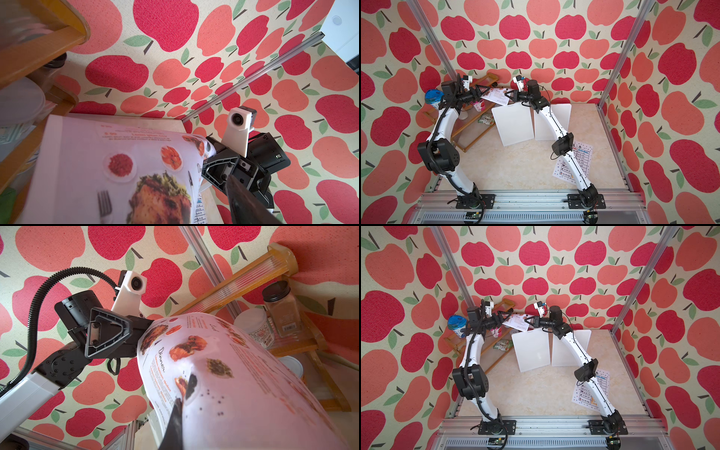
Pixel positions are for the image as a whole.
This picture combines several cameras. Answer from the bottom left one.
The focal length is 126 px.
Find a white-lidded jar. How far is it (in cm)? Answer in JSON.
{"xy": [250, 321], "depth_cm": 27.6}
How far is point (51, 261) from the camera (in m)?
0.39
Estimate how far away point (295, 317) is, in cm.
24.6
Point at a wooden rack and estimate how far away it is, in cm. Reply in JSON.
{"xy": [243, 282], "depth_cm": 27.2}
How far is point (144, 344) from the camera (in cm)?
16.0
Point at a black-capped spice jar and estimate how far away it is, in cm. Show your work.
Location: (281, 307)
Endpoints: (272, 283), (293, 332)
Size in the image = √((293 − 272)² + (332 − 283)²) = 53 px
Real size ≈ 10.6 cm
Depth = focal length × real size / size in the image = 126 × 10.6 / 53 = 25.2 cm
